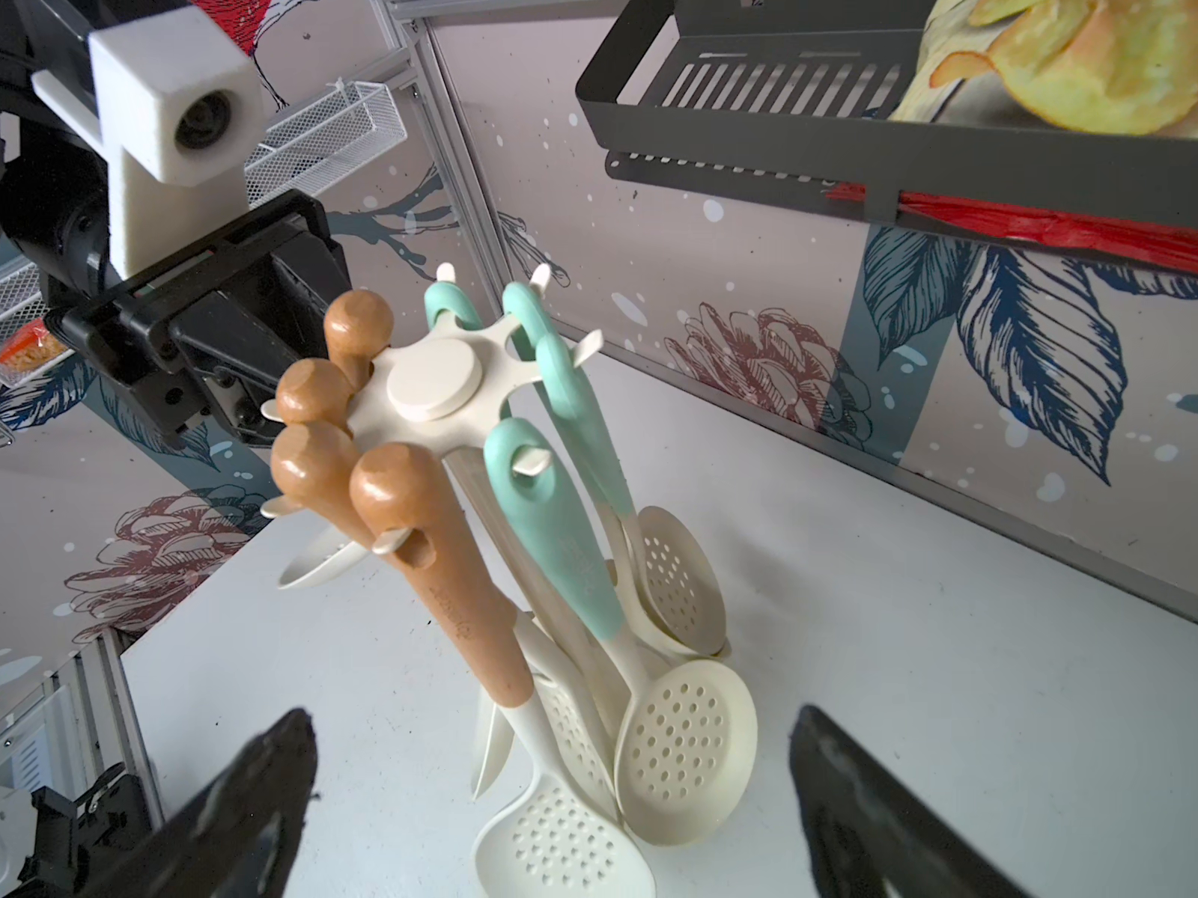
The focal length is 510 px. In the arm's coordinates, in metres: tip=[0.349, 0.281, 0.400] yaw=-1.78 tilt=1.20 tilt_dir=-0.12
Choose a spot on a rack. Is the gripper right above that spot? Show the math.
Rack: at (801, 126)
Where the gripper would land: (648, 862)
Gap right in the picture ~ 0.121 m
Gap up in the picture ~ 0.247 m
Picture right, in the arm's axes = (cos(yaw), sin(yaw)) = (cos(-1.78), sin(-1.78)) = (-0.208, -0.978)
Picture up, in the arm's axes = (-sin(yaw), cos(yaw)) = (0.978, -0.208)
Move = gap right * picture right + gap up * picture up = 0.121 * (-0.208, -0.978) + 0.247 * (0.978, -0.208) = (0.216, -0.170) m
Goal = tip + move = (0.349, 0.281) + (0.216, -0.170) = (0.565, 0.111) m
Distance to move = sqrt(0.216**2 + (-0.170)**2) = 0.275 m
Lined up (within 0.02 m)? 0.275 >= 0.02, so no
